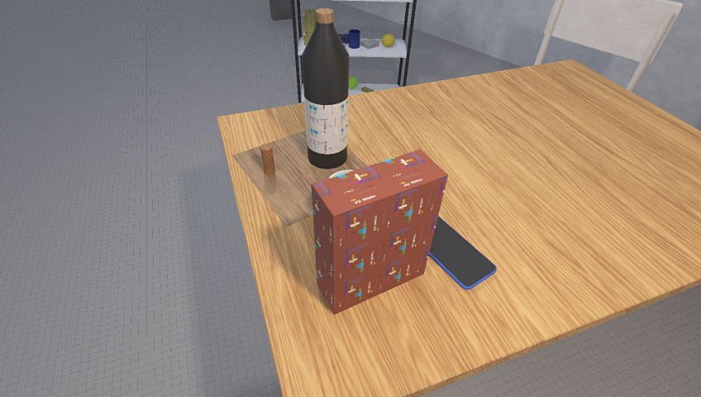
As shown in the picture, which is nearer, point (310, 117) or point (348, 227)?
point (348, 227)

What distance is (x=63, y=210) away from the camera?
1758 millimetres

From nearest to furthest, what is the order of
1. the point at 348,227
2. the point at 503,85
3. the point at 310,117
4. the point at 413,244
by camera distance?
the point at 348,227
the point at 413,244
the point at 310,117
the point at 503,85

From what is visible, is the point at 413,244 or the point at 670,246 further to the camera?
the point at 670,246

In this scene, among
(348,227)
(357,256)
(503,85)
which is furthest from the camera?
(503,85)

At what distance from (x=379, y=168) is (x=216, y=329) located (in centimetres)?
109.0

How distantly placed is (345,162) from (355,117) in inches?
7.42

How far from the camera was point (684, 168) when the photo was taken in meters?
0.894

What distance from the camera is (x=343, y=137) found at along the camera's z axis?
0.828 m

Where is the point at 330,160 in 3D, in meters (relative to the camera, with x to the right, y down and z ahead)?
(-0.043, -0.080, 0.848)

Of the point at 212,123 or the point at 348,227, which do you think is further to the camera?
the point at 212,123

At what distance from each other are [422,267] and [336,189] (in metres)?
0.238

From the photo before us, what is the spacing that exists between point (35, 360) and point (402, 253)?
4.430 feet

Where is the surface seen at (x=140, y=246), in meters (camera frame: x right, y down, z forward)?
(-0.853, 0.194, 1.621)

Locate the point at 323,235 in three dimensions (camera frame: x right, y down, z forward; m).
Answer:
(-0.035, 0.048, 0.520)

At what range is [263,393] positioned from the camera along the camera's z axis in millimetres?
1212

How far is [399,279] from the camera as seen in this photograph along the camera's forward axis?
0.634m

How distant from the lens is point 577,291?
647 mm

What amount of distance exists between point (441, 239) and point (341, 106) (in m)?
0.315

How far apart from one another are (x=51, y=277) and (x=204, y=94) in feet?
4.671

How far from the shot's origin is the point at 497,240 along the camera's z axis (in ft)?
2.375

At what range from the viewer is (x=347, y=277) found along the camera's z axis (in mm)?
556

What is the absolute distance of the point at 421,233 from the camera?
0.578 meters
